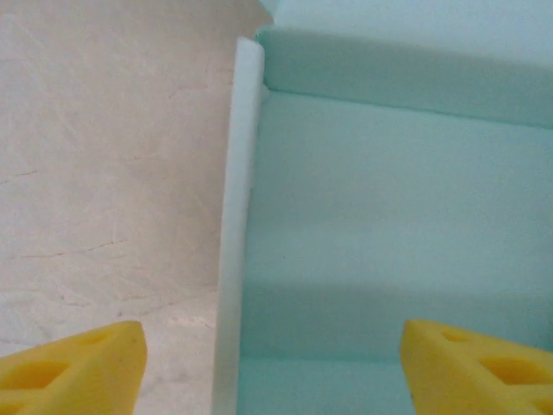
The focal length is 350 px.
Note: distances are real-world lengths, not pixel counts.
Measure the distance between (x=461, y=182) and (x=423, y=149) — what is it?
0.073 feet

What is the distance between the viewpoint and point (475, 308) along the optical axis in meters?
0.159

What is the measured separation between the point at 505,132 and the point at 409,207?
0.050 meters

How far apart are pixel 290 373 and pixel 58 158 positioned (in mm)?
132

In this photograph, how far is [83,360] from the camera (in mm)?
68

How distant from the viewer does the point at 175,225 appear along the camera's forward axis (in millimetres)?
143

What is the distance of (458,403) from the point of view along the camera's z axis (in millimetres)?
68

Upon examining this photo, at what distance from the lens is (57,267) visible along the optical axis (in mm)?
143

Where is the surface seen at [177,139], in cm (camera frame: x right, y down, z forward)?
(-3.9, -2.7, 13.5)

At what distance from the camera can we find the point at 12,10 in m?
0.122

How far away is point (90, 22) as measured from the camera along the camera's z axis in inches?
4.89

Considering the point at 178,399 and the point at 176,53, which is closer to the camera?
the point at 176,53

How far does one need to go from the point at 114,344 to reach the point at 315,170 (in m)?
0.095

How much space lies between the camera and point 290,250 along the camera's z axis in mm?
147

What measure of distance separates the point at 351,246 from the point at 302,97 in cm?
6.5

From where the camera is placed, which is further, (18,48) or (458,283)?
(458,283)

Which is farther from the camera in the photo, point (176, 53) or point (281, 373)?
point (281, 373)

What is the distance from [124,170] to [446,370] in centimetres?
12.5

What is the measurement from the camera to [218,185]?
0.140 meters

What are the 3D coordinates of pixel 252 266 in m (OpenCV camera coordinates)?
(-0.010, 0.025, 0.148)

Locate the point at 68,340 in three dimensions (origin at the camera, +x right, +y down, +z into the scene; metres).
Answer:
(-0.047, 0.030, 0.077)
